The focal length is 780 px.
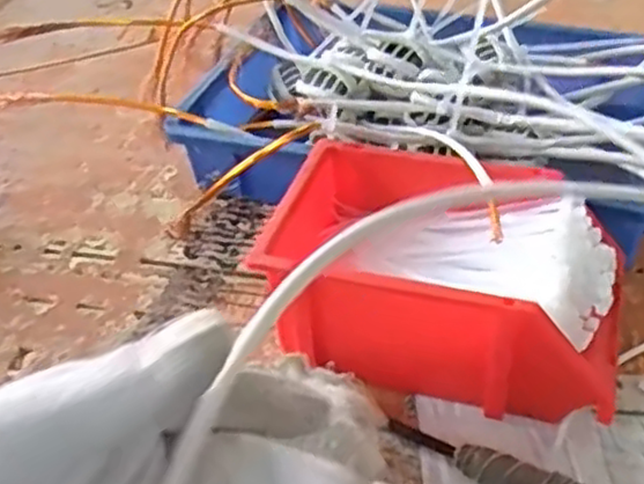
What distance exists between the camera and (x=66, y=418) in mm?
220

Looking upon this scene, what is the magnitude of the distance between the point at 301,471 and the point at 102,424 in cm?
7.2

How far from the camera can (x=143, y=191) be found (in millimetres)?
786

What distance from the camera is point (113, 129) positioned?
0.92 m

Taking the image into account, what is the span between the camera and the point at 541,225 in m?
0.56

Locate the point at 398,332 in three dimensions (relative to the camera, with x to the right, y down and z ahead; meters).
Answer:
(0.053, 0.062, 0.527)

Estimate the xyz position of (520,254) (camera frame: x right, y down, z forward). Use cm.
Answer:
(14.3, 0.9, 55.1)

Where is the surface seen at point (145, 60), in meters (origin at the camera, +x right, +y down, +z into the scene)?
(-0.215, -0.221, 0.973)

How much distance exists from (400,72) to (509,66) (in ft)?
0.34

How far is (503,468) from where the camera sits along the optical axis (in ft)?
1.61

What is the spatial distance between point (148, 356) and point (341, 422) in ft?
0.69

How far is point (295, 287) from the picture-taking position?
334mm

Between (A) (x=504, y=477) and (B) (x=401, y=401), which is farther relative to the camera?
(B) (x=401, y=401)

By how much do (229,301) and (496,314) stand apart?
10.34 inches

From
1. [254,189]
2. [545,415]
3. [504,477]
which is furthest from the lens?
[254,189]

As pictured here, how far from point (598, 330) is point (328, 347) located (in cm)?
18.7

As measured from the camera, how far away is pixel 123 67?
0.99 meters

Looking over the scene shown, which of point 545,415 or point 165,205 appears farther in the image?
point 165,205

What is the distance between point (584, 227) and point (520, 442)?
16.0 cm

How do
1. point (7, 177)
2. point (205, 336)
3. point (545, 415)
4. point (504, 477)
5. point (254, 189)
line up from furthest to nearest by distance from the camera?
point (7, 177) > point (254, 189) > point (545, 415) > point (504, 477) > point (205, 336)

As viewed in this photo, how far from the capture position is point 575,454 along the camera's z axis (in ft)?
1.71

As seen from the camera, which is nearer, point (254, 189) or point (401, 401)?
point (401, 401)

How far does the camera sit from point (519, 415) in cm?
54.2
